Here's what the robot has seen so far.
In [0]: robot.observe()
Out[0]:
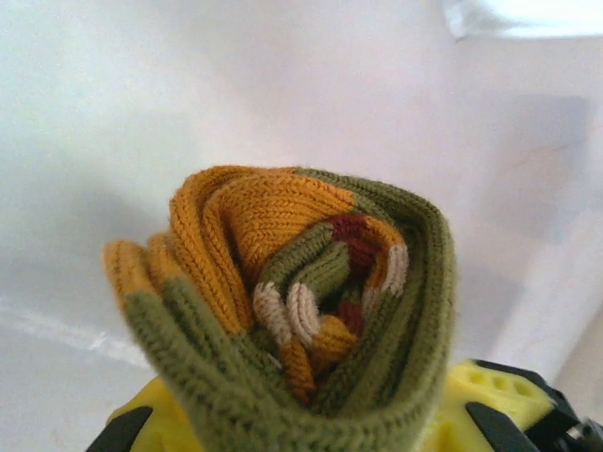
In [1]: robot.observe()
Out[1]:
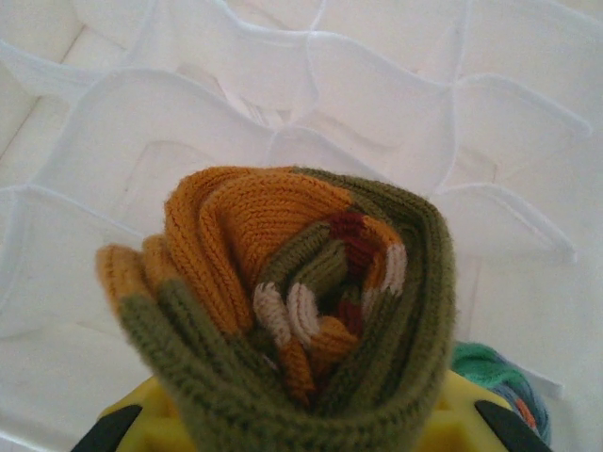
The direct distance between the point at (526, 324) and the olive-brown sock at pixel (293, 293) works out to 237 millimeters.
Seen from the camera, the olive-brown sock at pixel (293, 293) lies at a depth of 71 millimeters.
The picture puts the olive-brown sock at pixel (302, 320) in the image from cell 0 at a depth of 67 millimeters.
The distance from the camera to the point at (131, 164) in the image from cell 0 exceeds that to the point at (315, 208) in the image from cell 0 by 33 millimeters.
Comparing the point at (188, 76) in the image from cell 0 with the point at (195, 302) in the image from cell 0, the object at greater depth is the point at (188, 76) in the image from cell 0.
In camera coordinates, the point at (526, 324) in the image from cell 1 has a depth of 245 millimeters.
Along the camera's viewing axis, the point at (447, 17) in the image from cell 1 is 200 millimeters out.
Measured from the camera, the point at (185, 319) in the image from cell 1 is 60 millimeters away.
